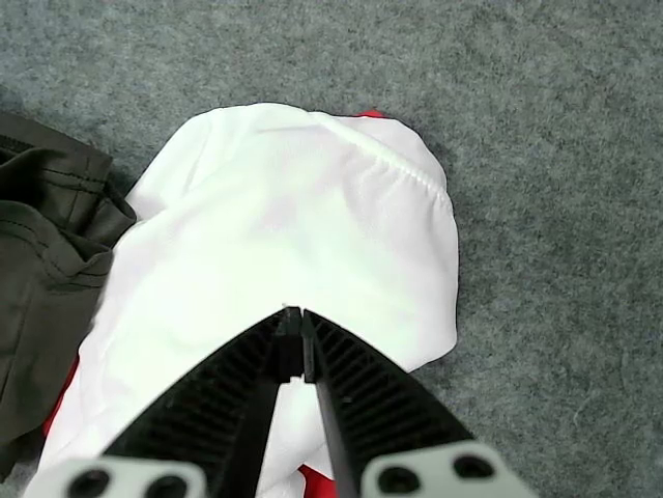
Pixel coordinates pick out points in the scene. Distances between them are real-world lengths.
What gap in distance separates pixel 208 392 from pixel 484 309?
0.600 ft

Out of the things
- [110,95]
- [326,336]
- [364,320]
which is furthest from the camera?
[110,95]

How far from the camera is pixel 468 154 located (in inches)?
9.55

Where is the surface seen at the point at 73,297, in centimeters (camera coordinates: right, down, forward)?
(-11.6, 2.5, 22.4)

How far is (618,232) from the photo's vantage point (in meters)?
0.238

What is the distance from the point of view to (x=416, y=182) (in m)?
0.217

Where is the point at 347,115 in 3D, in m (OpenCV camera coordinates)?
(0.015, -0.067, 0.247)

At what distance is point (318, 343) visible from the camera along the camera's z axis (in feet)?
0.375

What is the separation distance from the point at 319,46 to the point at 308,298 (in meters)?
0.136

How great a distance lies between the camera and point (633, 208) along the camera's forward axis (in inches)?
9.34

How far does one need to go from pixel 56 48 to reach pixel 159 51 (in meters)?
0.058

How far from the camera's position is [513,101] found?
0.242m

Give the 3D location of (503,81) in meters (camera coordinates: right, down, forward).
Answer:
(0.095, -0.083, 0.242)

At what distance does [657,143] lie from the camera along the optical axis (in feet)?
0.773

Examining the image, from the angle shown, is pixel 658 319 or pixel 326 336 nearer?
pixel 326 336

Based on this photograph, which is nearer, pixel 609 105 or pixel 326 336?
pixel 326 336

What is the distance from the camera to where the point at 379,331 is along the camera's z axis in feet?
0.651

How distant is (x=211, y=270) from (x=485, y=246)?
0.452 feet

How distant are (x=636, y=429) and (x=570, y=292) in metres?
0.078

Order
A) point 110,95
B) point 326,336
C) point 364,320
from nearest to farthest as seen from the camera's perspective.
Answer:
point 326,336 → point 364,320 → point 110,95

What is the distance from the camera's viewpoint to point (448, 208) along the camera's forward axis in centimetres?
21.8

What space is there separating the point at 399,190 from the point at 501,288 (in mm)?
80
